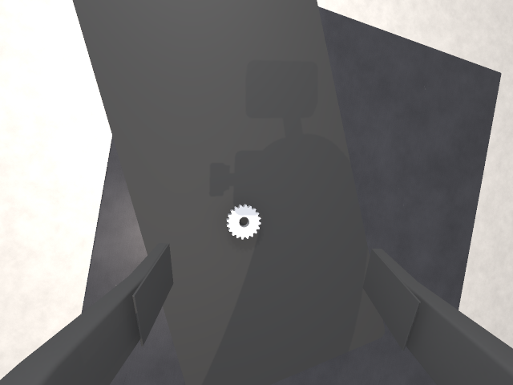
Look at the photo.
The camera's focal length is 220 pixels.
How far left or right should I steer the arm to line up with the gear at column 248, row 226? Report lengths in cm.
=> The lateral offset of the gear at column 248, row 226 from the gripper fingertips is 1.5 centimeters to the left.
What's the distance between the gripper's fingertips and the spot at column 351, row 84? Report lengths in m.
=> The spot at column 351, row 84 lies roughly 0.313 meters from the fingertips.
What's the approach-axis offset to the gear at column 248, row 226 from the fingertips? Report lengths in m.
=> Ignoring sideways offset, the gear at column 248, row 226 is ahead of the fingertips along the gripper's pointing direction by 0.164 meters.
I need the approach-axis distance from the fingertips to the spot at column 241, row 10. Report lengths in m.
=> Looking down the gripper's axis, the fingertips are behind the spot at column 241, row 10 by 0.252 meters.
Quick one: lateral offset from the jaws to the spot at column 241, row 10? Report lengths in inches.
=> Compared with the fingertips, the spot at column 241, row 10 sits off to the side by 0.9 inches to the left.
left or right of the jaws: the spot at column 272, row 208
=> In the photo, the spot at column 272, row 208 is found to the right of the gripper.
